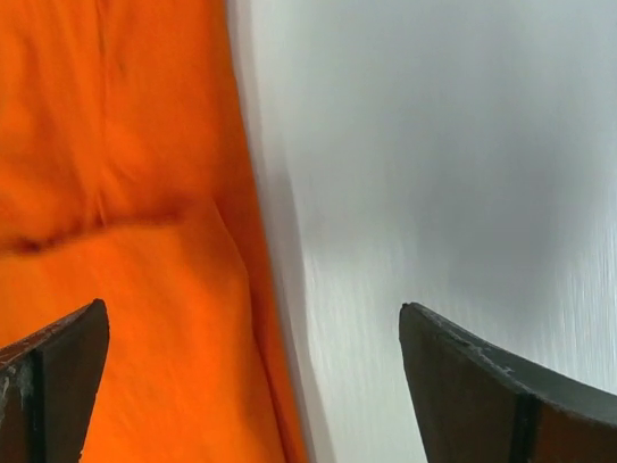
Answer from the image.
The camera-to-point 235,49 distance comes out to 0.179 meters.
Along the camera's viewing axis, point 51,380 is 0.100 meters out.
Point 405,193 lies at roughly 0.164 meters from the camera.
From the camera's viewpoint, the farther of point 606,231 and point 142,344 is point 142,344.
